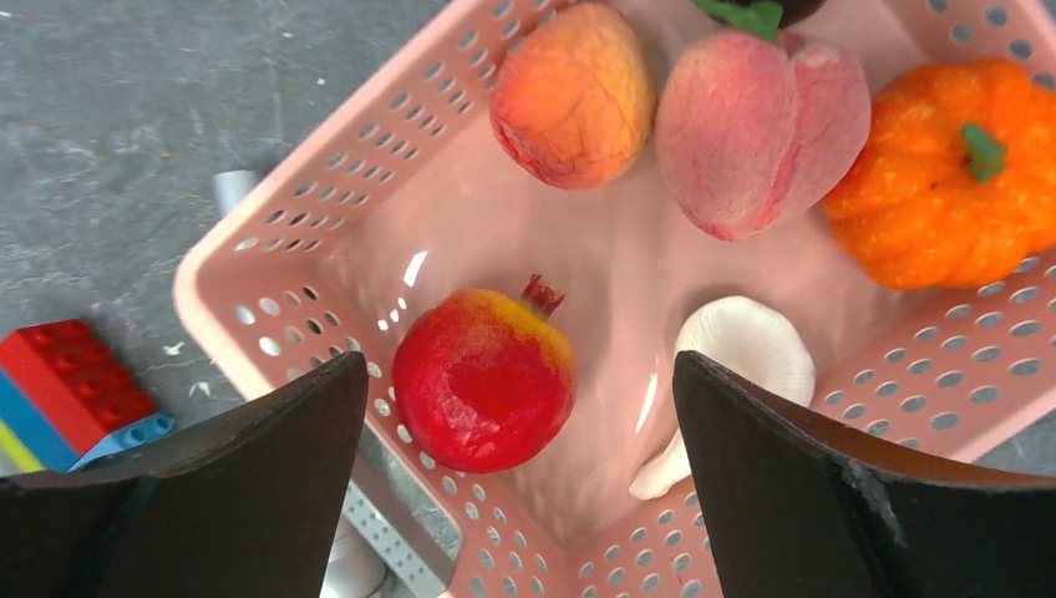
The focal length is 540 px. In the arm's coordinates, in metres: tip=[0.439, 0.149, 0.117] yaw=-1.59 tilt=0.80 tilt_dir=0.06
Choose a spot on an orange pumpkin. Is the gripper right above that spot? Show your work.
Orange pumpkin: at (953, 175)
Where the gripper would land: (531, 333)
Offset right in the picture ≈ 0.143 m
Offset up in the picture ≈ 0.057 m
Picture right, in the arm's axes = (cos(yaw), sin(yaw)) = (cos(-1.59), sin(-1.59)) = (-0.019, -1.000)
Picture up, in the arm's axes = (-sin(yaw), cos(yaw)) = (1.000, -0.019)
Move = offset right * picture right + offset up * picture up = 0.143 * (-0.019, -1.000) + 0.057 * (1.000, -0.019) = (0.054, -0.144) m
Target = tip + move = (0.439, 0.149) + (0.054, -0.144) = (0.493, 0.005) m
Length of the move = sqrt(0.054^2 + (-0.144)^2) = 0.154 m
Lined up (within 0.02 m)? 0.154 >= 0.02, so no
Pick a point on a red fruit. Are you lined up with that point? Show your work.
Red fruit: at (483, 380)
Where the gripper would land: (531, 333)
Offset right in the picture ≈ -0.018 m
Offset up in the picture ≈ -0.016 m
Picture right, in the arm's axes = (cos(yaw), sin(yaw)) = (cos(-1.59), sin(-1.59)) = (-0.019, -1.000)
Picture up, in the arm's axes = (-sin(yaw), cos(yaw)) = (1.000, -0.019)
Move = offset right * picture right + offset up * picture up = -0.018 * (-0.019, -1.000) + (-0.016) * (1.000, -0.019) = (-0.016, 0.018) m
Target = tip + move = (0.439, 0.149) + (-0.016, 0.018) = (0.423, 0.167) m
Length of the move = sqrt((-0.016)^2 + 0.018^2) = 0.024 m
Lined up (within 0.02 m)? 0.024 >= 0.02, so no
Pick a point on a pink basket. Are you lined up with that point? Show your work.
Pink basket: at (249, 299)
Where the gripper would land: (531, 333)
Offset right in the picture ≈ -0.103 m
Offset up in the picture ≈ 0.013 m
Picture right, in the arm's axes = (cos(yaw), sin(yaw)) = (cos(-1.59), sin(-1.59)) = (-0.019, -1.000)
Picture up, in the arm's axes = (-sin(yaw), cos(yaw)) = (1.000, -0.019)
Move = offset right * picture right + offset up * picture up = -0.103 * (-0.019, -1.000) + 0.013 * (1.000, -0.019) = (0.015, 0.103) m
Target = tip + move = (0.439, 0.149) + (0.015, 0.103) = (0.454, 0.252) m
Length of the move = sqrt(0.015^2 + 0.103^2) = 0.104 m
Lined up (within 0.02 m)? 0.104 >= 0.02, so no
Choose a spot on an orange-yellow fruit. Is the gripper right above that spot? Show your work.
Orange-yellow fruit: at (573, 94)
Where the gripper would land: (531, 333)
Offset right in the picture ≈ 0.014 m
Offset up in the picture ≈ 0.083 m
Picture right, in the arm's axes = (cos(yaw), sin(yaw)) = (cos(-1.59), sin(-1.59)) = (-0.019, -1.000)
Picture up, in the arm's axes = (-sin(yaw), cos(yaw)) = (1.000, -0.019)
Move = offset right * picture right + offset up * picture up = 0.014 * (-0.019, -1.000) + 0.083 * (1.000, -0.019) = (0.083, -0.016) m
Target = tip + move = (0.439, 0.149) + (0.083, -0.016) = (0.522, 0.133) m
Length of the move = sqrt(0.083^2 + (-0.016)^2) = 0.085 m
Lined up (within 0.02 m)? 0.085 >= 0.02, so no
